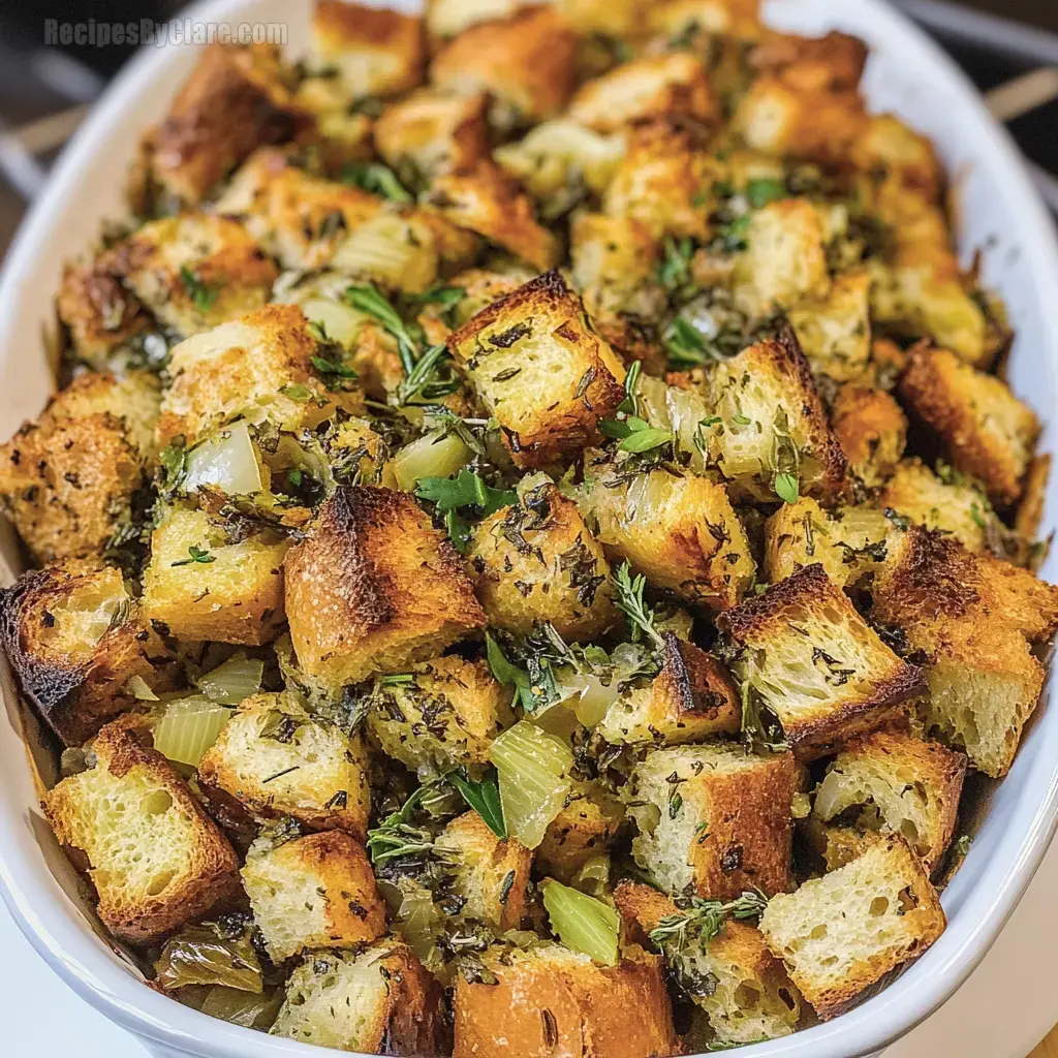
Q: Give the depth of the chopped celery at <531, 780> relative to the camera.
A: about 29.0 centimeters
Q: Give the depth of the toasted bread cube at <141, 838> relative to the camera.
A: about 28.7 centimeters
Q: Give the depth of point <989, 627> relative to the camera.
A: about 30.0 centimeters
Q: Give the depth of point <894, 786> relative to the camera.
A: about 29.0 centimeters
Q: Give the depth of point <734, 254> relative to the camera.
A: about 36.6 centimeters
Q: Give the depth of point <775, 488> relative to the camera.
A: about 30.7 centimeters
